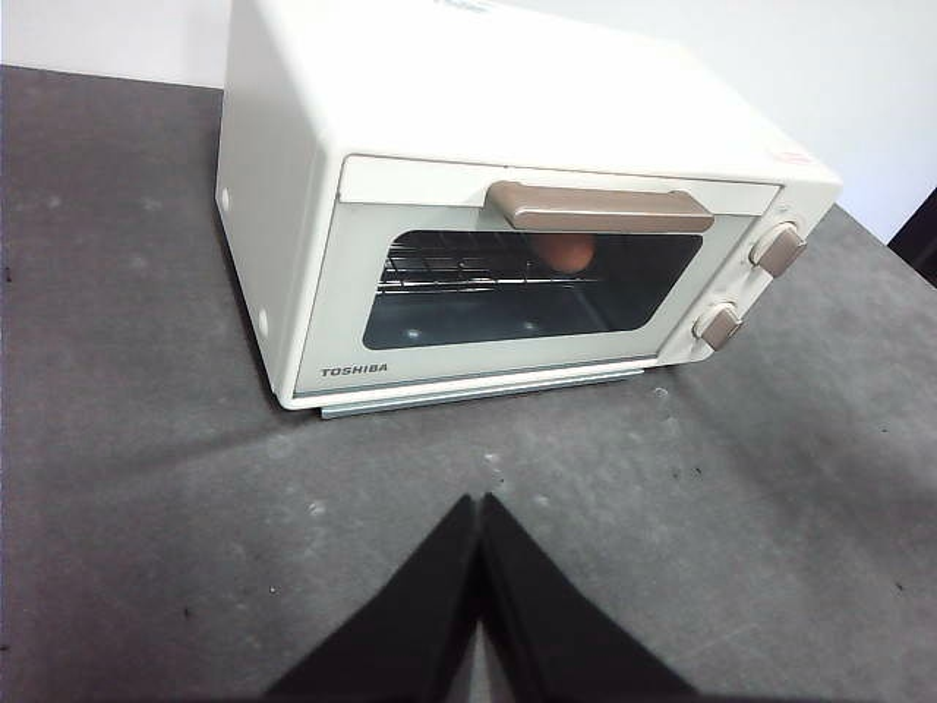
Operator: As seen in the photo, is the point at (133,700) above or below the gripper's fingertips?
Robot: Below.
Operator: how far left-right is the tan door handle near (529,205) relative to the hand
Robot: Right by 0.02 m.
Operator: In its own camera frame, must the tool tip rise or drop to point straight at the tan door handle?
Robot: Up.
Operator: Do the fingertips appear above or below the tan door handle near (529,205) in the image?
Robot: Below.
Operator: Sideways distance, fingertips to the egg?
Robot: Right by 0.07 m.
